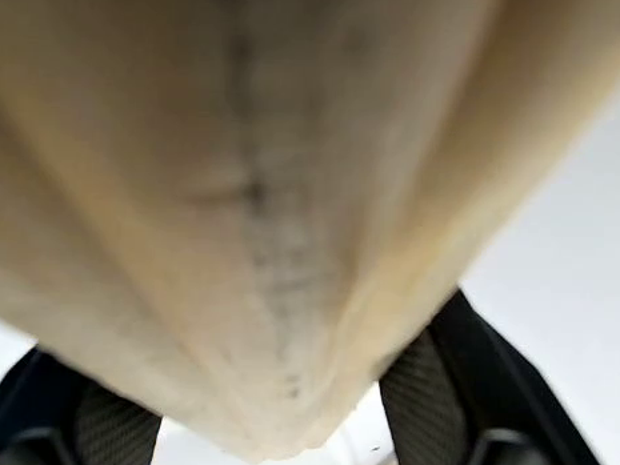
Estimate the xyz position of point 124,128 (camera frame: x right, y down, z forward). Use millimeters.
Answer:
(-23, -13, 48)

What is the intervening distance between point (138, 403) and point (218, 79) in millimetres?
53

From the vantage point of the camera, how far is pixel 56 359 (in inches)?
2.18

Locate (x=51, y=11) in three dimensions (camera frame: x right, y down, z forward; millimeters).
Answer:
(-32, -27, 47)

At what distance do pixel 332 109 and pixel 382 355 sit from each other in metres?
0.040

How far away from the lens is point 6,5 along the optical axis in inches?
1.91

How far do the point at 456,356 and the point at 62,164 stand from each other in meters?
0.059

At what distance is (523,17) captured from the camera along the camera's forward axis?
5.3 cm

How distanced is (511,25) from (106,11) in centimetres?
5.0

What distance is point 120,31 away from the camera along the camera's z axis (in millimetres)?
46

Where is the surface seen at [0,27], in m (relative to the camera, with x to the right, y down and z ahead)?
(-0.039, -0.026, 0.049)

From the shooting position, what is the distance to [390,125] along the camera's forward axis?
0.165 ft

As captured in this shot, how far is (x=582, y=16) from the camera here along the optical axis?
57 millimetres

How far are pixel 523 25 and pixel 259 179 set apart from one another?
0.129 ft

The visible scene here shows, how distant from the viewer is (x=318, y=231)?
5.2 cm

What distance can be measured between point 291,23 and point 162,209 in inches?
1.06

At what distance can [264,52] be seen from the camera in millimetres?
46

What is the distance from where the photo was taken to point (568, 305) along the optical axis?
1.098ft
